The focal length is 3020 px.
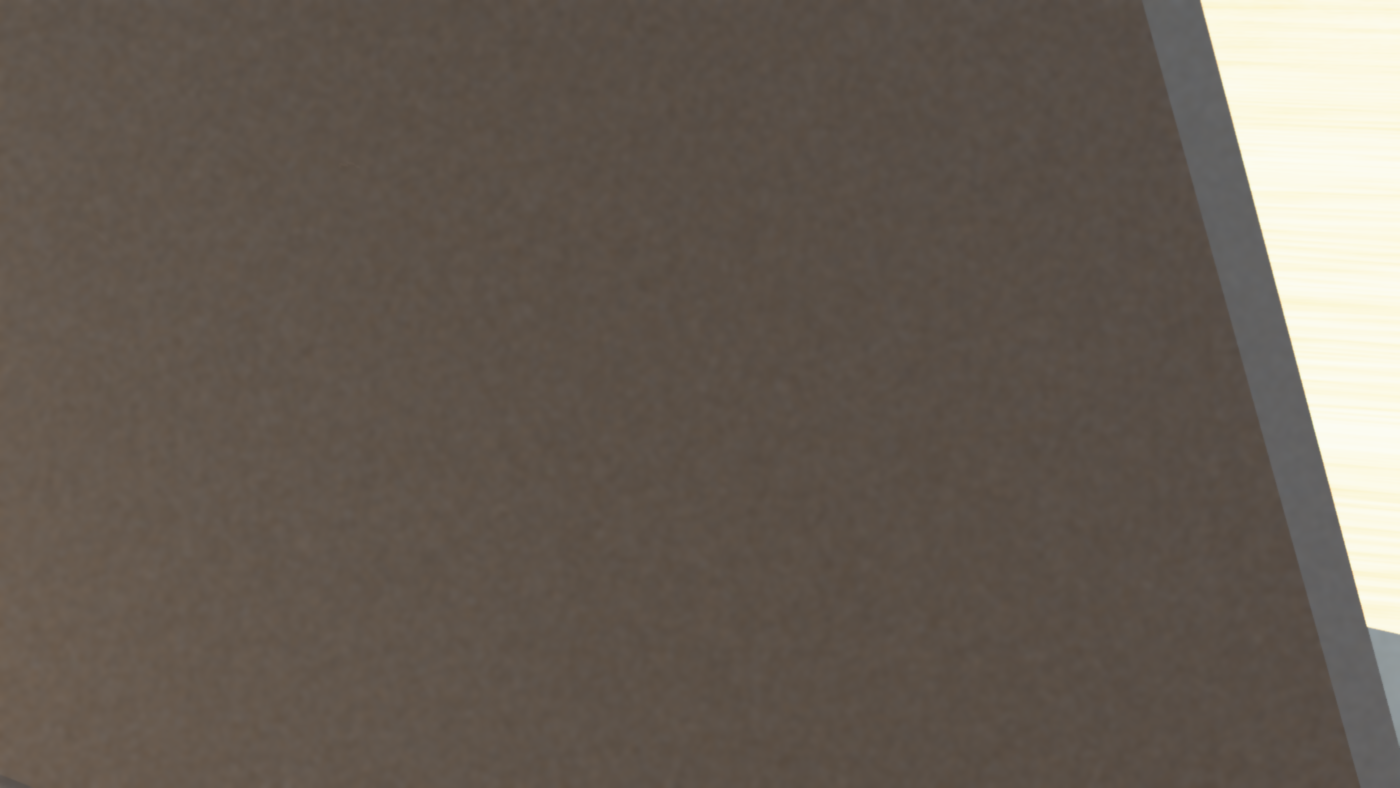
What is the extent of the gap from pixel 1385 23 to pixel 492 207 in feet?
4.555

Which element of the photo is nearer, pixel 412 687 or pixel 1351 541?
pixel 412 687

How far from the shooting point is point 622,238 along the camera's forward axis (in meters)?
0.339

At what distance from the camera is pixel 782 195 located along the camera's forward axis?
0.316 m

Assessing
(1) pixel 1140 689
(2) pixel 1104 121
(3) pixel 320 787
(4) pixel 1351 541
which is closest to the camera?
(2) pixel 1104 121

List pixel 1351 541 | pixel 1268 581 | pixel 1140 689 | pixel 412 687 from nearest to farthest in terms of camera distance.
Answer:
1. pixel 1268 581
2. pixel 1140 689
3. pixel 412 687
4. pixel 1351 541

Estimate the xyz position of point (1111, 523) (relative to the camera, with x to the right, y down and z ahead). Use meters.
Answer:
(0.043, 0.014, 0.316)

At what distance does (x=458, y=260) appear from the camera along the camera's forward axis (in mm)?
363

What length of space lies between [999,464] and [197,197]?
0.412 feet

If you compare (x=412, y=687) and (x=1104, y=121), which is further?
(x=412, y=687)

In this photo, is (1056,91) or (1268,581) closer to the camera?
(1056,91)

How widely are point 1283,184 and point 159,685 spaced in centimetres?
77.5

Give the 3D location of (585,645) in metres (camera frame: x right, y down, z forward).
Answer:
(-0.015, 0.034, 0.403)

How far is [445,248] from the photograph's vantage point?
14.32 inches

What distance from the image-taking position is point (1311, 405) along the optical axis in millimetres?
858

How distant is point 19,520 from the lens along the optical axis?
497 millimetres

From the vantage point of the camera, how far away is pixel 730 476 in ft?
1.167

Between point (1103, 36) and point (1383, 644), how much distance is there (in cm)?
37.2

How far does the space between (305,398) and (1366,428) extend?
19.08 inches

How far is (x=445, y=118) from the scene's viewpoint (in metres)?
0.346

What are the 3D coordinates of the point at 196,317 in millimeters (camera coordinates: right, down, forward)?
(-69, -10, 414)

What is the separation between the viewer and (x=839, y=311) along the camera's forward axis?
0.322 metres

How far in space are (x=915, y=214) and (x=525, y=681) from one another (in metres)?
0.138
